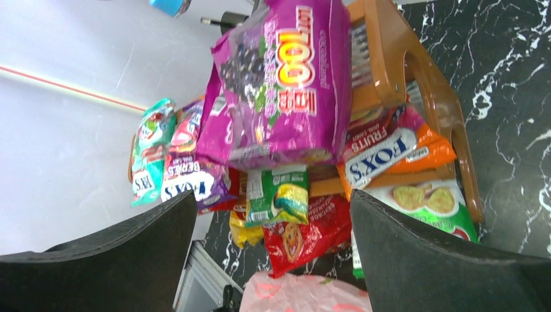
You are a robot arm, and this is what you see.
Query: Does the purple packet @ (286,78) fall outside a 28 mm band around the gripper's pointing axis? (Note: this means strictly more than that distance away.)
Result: No.
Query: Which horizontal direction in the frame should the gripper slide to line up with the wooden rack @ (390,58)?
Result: Right.
